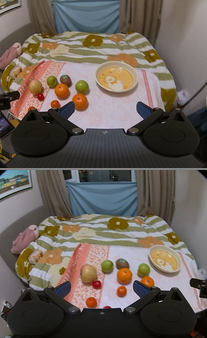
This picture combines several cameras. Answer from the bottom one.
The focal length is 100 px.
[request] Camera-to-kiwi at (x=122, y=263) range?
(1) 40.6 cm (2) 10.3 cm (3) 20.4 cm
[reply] 1
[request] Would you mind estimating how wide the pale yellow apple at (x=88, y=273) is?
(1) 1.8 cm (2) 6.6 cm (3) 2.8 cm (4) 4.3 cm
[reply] 2
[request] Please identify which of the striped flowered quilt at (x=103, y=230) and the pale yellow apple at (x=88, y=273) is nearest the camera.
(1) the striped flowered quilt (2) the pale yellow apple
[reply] 2
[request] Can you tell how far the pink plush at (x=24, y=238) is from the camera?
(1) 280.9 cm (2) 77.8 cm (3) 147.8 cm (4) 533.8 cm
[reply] 2
